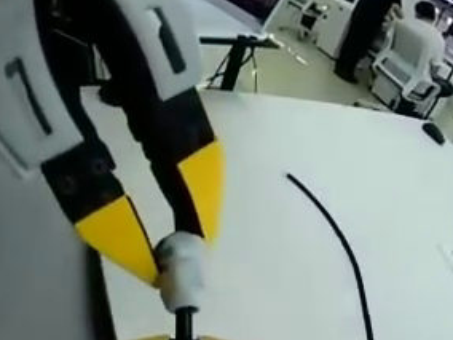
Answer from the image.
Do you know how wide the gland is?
1.6 centimeters
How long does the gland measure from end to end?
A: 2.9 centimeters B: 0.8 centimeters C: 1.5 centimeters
A
